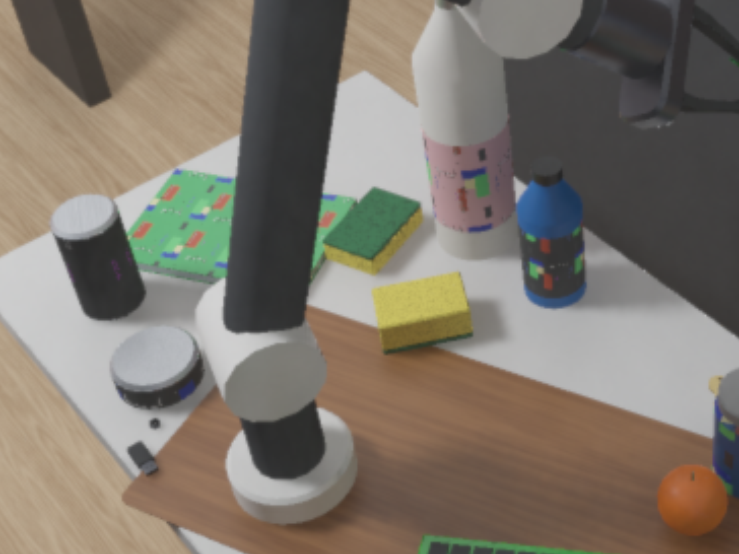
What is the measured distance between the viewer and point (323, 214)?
61.61 inches

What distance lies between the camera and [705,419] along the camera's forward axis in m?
1.299

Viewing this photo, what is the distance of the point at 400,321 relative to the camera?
139.0 cm

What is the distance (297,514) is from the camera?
127.2cm

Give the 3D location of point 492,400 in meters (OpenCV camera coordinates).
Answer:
(0.116, 0.118, 1.353)

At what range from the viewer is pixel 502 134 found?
1.404 m

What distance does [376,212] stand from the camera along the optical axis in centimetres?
153.1

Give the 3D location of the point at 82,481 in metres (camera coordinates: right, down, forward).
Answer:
(-0.441, 0.316, 2.310)

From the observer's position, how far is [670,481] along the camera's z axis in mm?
1191

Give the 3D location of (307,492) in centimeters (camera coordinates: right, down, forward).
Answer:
(-5.2, 18.6, 126.4)

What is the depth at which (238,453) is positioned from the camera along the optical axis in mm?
1307

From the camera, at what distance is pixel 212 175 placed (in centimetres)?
164.0
